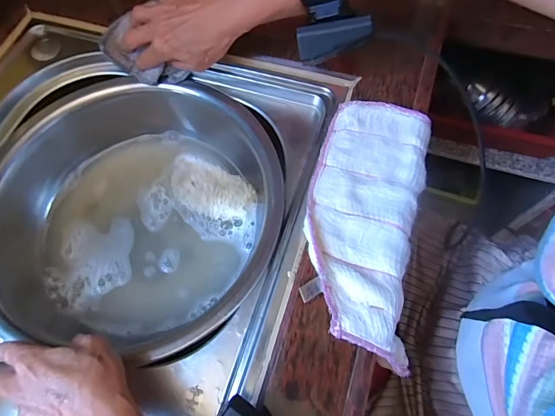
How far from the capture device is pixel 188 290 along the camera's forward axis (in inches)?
16.39

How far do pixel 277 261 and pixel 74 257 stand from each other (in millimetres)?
257

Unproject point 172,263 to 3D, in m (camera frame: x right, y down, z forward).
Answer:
(-0.120, 0.063, 0.428)

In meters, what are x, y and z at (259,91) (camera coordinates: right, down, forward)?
(-0.021, -0.137, 0.439)

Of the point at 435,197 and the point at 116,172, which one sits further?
the point at 435,197

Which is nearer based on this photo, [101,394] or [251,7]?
[101,394]

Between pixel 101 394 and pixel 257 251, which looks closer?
pixel 101 394

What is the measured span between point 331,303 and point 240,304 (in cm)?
9.0

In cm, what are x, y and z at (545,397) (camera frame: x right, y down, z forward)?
(18.6, 13.1, 26.0)

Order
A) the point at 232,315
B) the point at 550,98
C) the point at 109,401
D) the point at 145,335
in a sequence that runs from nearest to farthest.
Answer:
the point at 109,401 → the point at 232,315 → the point at 145,335 → the point at 550,98

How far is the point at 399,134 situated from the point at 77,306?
0.384m

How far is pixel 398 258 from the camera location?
312mm

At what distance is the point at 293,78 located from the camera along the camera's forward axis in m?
0.421

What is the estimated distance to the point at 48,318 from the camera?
37.0 cm

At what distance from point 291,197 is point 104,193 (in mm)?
252

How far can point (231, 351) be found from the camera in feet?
1.055

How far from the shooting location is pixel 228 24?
359 mm

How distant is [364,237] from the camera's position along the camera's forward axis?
32.3 centimetres

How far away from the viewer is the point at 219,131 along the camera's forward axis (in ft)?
1.568

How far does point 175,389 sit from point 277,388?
0.092 meters

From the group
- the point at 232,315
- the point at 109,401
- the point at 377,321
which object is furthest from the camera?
the point at 232,315

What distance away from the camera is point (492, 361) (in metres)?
0.353

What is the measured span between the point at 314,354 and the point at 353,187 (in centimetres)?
14.9
